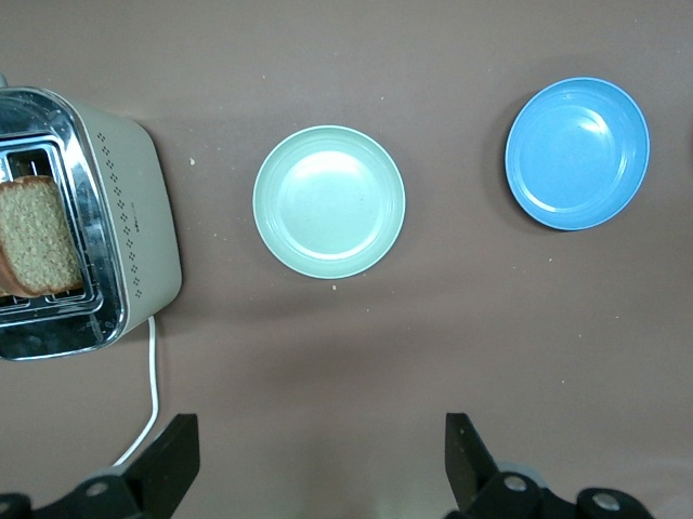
If this photo were flipped horizontally, would the toaster appear on the right or left side of the gripper?
=> right
If you counted objects on each side of the photo's vertical midline, which side's count, right or left, would leave out the toaster?
=> right
